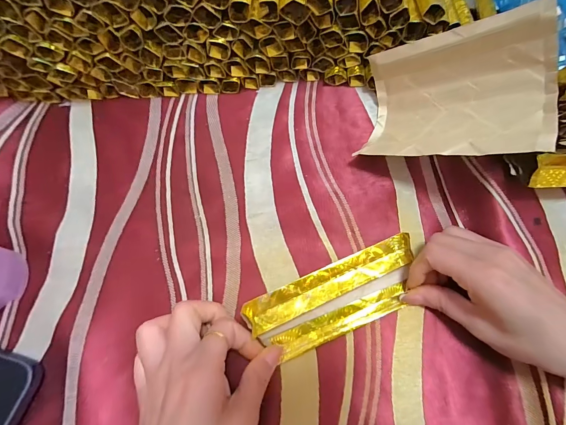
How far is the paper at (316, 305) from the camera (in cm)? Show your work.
Opposite edges: (251, 332), (413, 258)
Actual size ~ 13.7 cm
Apparent size = sqrt((413 - 251)**2 + (332 - 258)**2) = 178 px
Focal length ~ 310 px
Distance from the camera = focal length * actual size / apparent size = 310 * 13.7 / 178 = 23.9 cm
